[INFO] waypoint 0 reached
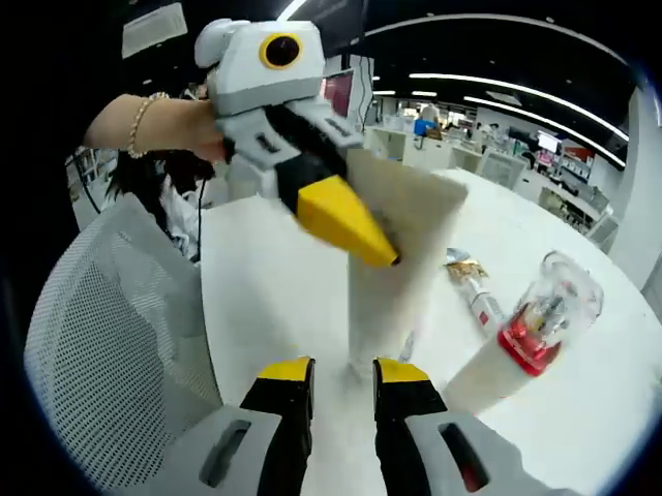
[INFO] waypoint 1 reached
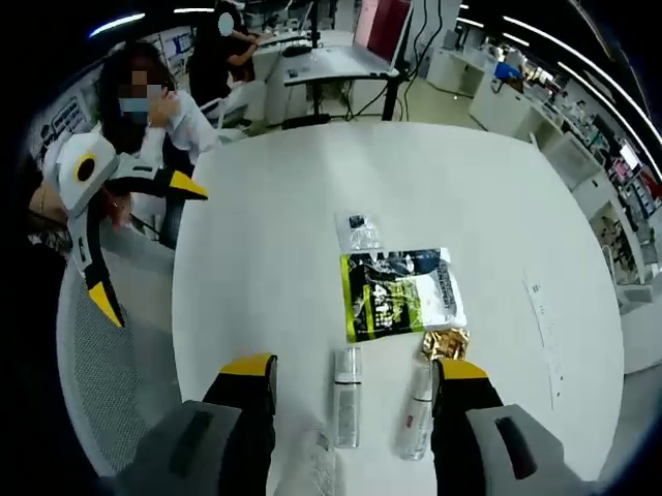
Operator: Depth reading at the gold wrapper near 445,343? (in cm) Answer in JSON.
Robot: {"answer_cm": 24.1}
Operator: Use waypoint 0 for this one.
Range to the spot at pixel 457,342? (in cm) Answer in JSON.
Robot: {"answer_cm": 21.3}
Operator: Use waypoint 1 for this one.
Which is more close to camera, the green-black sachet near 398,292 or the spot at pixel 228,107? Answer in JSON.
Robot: {"answer": "green-black sachet near 398,292"}
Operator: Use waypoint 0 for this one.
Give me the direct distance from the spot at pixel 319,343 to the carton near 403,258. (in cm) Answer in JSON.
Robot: {"answer_cm": 16.2}
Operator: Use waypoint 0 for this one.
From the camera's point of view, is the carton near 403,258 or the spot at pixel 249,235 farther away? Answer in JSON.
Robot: {"answer": "spot at pixel 249,235"}
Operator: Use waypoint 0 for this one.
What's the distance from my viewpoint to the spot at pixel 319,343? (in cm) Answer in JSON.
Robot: {"answer_cm": 21.6}
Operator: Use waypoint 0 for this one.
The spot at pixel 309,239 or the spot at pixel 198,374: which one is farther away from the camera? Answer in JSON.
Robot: {"answer": "spot at pixel 309,239"}
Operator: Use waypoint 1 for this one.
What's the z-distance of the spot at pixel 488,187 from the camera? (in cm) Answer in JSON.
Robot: {"answer_cm": 38.8}
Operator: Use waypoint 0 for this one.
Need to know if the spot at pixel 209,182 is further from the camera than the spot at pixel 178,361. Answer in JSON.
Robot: {"answer": true}
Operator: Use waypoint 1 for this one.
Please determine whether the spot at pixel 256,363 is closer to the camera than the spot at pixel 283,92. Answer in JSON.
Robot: {"answer": true}
